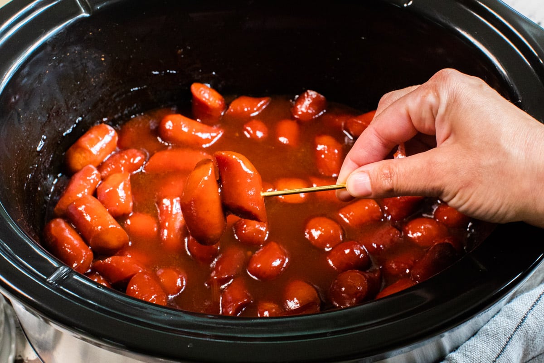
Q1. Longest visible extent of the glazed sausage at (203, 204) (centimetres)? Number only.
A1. 4.6

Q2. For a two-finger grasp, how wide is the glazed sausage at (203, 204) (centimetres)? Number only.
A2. 2.2

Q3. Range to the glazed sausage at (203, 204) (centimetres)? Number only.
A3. 44.4

